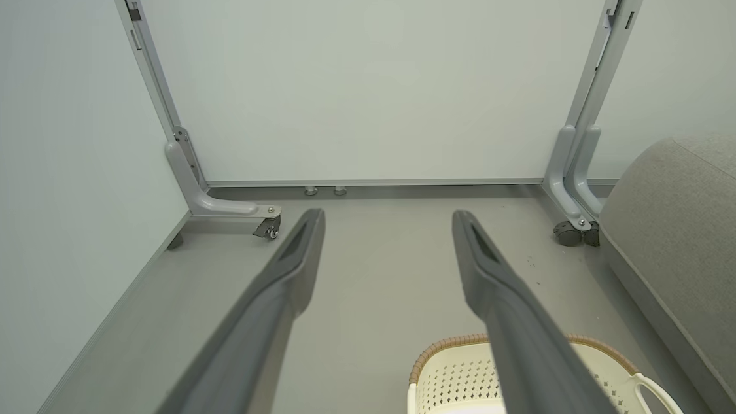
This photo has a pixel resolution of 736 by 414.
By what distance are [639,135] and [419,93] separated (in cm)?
60.4

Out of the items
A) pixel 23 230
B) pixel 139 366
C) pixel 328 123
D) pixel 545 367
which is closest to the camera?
pixel 545 367

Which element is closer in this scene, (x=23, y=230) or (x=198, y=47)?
(x=23, y=230)

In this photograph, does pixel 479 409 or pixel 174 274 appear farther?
pixel 174 274

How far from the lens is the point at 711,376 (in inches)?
16.38

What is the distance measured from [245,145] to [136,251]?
34.3cm

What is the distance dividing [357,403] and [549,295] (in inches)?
17.46

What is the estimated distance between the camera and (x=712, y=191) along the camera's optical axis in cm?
43.6

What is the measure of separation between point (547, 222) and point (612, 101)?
0.336m

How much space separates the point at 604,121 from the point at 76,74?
1.080 metres

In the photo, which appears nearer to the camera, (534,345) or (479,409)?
(534,345)

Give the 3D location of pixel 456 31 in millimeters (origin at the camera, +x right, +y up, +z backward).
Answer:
(188, 373, -661)

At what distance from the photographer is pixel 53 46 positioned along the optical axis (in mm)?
427

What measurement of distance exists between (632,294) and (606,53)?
0.529m

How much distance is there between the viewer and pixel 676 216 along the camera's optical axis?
0.480m

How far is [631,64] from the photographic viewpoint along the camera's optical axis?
694mm

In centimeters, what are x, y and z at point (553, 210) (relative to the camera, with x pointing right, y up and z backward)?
(52.3, -0.9, -88.0)

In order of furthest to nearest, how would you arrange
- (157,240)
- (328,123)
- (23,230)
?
(328,123)
(157,240)
(23,230)

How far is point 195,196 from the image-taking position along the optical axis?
0.757m

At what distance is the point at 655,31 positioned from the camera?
0.650 metres

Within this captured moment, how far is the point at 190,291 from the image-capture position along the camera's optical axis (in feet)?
2.292

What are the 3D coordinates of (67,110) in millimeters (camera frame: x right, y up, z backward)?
(-436, 140, -458)

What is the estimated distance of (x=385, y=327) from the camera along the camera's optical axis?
619 millimetres
